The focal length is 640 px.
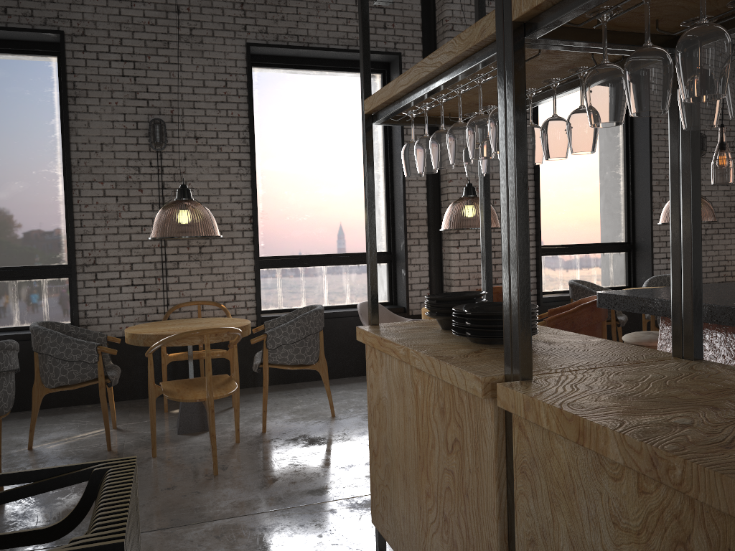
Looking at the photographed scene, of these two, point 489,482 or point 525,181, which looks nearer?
point 525,181

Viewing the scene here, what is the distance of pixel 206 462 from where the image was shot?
4154 millimetres

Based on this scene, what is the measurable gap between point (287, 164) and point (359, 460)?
11.6 feet

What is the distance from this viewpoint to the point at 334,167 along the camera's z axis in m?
6.80

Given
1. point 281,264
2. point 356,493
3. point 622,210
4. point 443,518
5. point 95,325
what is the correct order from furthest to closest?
point 622,210 > point 281,264 > point 95,325 > point 356,493 > point 443,518

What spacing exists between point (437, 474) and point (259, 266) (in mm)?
4655

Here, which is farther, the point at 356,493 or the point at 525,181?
the point at 356,493

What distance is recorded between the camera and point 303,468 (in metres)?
3.99

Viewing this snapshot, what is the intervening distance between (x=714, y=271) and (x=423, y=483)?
726 cm

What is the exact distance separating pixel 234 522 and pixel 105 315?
323cm

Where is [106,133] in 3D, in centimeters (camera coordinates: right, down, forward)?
(-238, -117, 581)

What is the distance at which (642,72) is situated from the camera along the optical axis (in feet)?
4.42

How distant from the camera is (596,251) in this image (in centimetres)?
783

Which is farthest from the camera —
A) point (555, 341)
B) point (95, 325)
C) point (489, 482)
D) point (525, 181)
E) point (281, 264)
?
point (281, 264)

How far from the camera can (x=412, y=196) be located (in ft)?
22.2

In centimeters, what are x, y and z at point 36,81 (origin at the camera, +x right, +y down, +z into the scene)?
(-306, -168, 589)

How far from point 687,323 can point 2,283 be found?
19.2 feet

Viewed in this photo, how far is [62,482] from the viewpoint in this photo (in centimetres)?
203

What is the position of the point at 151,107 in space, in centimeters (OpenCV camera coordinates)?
(-201, -144, 593)

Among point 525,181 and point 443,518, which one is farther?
point 443,518

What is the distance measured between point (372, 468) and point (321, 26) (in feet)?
16.1

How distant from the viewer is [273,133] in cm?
658

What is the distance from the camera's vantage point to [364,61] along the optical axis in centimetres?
279
